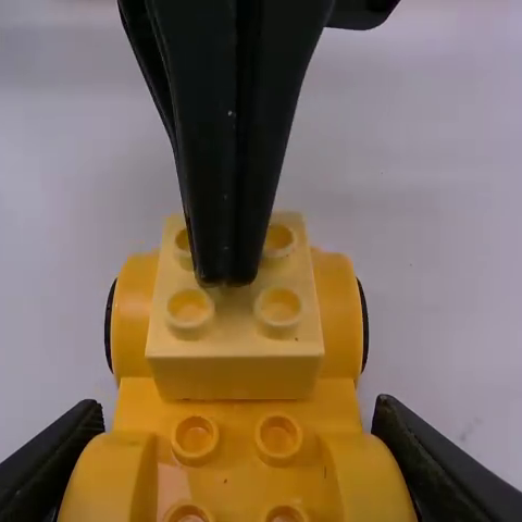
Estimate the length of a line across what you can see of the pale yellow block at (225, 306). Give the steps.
Physical size ~ 3.0 cm
Edge pixels: (153, 308), (318, 305)
Size in the image = sqrt((318 - 153)**2 + (308 - 305)**2) = 165 px
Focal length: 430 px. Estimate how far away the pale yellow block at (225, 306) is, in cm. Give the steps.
Depth = focal length * physical size / size in the image = 430 * 3.0 / 165 = 7.8 cm
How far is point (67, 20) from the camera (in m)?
0.30
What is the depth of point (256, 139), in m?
0.06
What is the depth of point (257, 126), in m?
0.06
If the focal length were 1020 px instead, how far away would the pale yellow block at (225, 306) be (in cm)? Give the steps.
Depth = focal length * physical size / size in the image = 1020 * 3.0 / 165 = 18.5 cm
